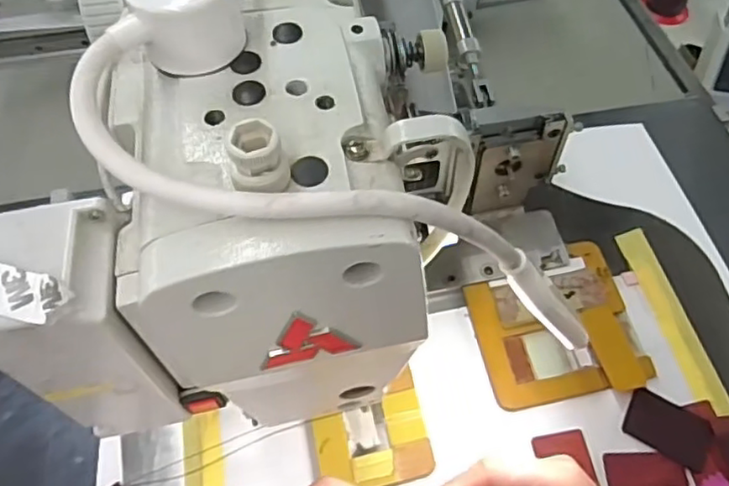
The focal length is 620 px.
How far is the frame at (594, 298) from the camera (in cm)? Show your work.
Opposite edges: (569, 243), (628, 392)
Real size ≈ 11.6 cm
Size in pixels = √((628 − 569)² + (392 − 243)²) = 160 px
Depth = focal length × real size / size in pixels = 620 × 11.6 / 160 = 45.0 cm
